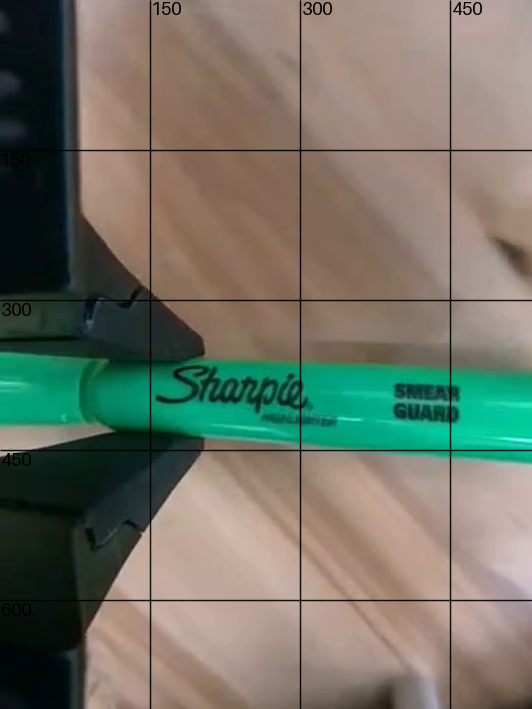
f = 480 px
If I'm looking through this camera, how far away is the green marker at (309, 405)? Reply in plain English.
Maybe 8 cm.

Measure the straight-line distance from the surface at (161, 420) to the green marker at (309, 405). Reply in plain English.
Roughly 3 cm in a straight line.

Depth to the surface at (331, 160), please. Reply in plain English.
It's roughly 9 cm from the lens.

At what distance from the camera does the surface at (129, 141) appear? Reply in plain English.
Somewhere near 10 cm.

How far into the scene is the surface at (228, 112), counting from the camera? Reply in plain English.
It's 10 cm away.

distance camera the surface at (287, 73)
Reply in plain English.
About 9 cm from the camera.

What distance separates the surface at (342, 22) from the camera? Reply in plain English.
The surface at (342, 22) sits about 9 cm away.

